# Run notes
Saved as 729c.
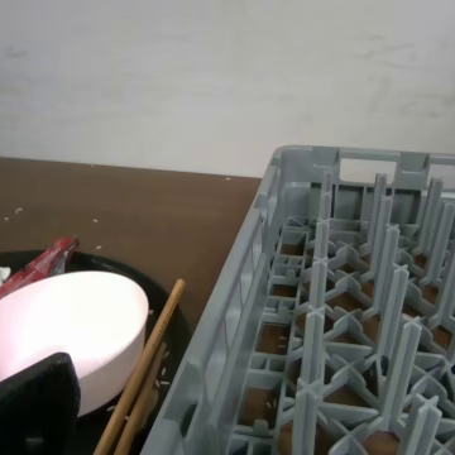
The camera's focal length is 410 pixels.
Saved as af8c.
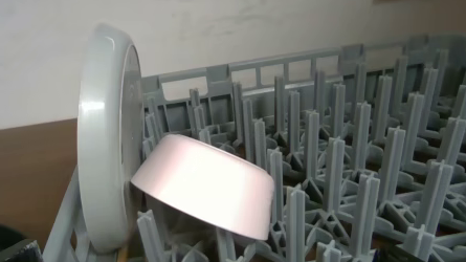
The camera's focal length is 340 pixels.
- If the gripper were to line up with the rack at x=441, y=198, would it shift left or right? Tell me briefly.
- Right for the rack at x=441, y=198.
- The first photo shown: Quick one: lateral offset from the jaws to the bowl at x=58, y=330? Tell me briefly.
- 166 mm to the left, more or less.
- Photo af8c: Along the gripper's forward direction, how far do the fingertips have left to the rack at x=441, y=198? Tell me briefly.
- It's 146 mm.
